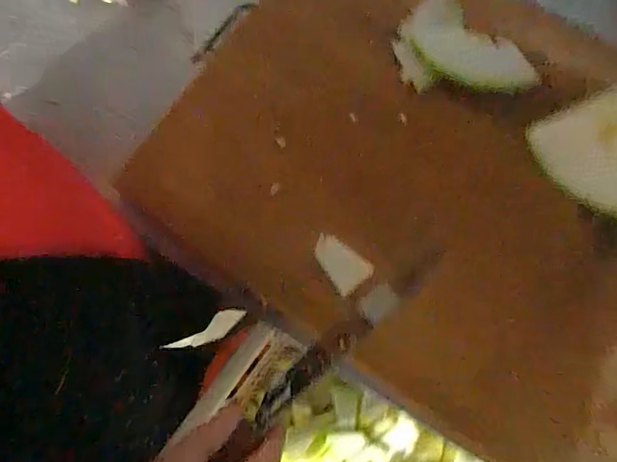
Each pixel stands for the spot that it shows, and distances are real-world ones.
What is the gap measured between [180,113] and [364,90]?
20.3 centimetres

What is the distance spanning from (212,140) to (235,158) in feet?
0.109

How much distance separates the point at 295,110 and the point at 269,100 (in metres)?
0.032

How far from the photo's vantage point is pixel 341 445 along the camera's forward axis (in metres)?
0.673

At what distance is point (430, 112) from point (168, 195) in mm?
288

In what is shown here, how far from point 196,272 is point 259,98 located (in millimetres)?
202

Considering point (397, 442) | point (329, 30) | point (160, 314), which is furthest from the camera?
point (397, 442)

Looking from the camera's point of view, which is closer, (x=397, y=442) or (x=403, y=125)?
(x=403, y=125)

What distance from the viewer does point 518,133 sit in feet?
1.526

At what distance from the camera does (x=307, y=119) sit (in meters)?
0.508

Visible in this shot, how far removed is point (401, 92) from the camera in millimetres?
497

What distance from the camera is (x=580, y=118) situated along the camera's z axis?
42.3 cm

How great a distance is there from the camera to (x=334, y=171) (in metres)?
0.494

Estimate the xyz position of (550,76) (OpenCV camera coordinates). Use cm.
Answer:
(25.1, -16.1, 48.1)

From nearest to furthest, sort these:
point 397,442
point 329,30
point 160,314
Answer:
point 160,314, point 329,30, point 397,442

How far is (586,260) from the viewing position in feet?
1.518

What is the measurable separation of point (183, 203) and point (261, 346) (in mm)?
167

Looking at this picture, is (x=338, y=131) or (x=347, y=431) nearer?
(x=338, y=131)

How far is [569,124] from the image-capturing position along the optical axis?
428 millimetres

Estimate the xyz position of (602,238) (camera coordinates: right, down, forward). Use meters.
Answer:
(0.292, 0.007, 0.465)

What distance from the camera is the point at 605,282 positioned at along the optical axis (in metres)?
0.457

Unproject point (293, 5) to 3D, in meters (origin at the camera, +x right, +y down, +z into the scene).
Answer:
(-0.017, -0.257, 0.529)

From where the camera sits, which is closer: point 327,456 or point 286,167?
point 286,167
